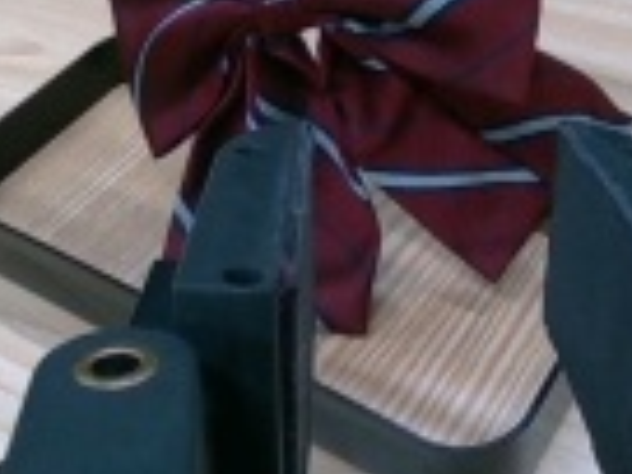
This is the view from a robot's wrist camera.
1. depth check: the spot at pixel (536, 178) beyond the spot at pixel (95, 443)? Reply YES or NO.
YES
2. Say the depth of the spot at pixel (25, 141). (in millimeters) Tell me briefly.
The spot at pixel (25, 141) appears at a camera distance of 341 mm.
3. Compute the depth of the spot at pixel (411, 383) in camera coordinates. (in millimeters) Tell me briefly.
The depth of the spot at pixel (411, 383) is 266 mm.
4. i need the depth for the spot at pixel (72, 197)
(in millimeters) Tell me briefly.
The estimated depth of the spot at pixel (72, 197) from the camera is 330 mm.
